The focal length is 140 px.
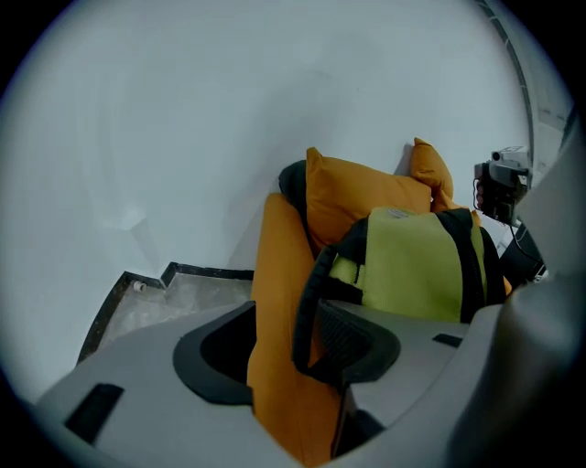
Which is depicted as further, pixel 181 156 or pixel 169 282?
pixel 169 282

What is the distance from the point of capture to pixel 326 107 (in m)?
0.31

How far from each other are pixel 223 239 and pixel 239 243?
6.8 centimetres

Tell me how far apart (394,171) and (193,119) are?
2.333 feet

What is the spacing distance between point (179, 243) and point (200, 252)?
0.11 m

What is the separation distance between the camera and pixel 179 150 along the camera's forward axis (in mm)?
307

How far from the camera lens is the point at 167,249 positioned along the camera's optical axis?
1.714 feet

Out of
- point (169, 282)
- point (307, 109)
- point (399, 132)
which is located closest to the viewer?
point (307, 109)

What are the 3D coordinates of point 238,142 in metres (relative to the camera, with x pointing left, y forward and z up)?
(0.155, 0.343, 0.266)

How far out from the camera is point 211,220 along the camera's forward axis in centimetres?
48.4

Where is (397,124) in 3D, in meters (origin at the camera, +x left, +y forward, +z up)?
(-0.378, 0.345, 0.391)

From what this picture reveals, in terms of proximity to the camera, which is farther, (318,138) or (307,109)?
(318,138)

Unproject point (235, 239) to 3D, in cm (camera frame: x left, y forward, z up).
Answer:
(23.6, 55.5, -2.7)

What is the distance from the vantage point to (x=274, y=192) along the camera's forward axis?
45.4 cm

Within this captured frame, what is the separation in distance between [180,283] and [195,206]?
1.553 feet

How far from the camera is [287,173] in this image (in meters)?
0.38

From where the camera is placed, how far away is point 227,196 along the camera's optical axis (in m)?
0.44

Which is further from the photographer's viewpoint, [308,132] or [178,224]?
[178,224]

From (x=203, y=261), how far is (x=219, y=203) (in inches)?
13.48

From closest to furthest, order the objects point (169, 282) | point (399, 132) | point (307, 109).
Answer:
point (307, 109) → point (399, 132) → point (169, 282)

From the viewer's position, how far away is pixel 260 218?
1.674ft

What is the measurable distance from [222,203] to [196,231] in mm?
186

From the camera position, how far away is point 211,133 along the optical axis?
310 millimetres
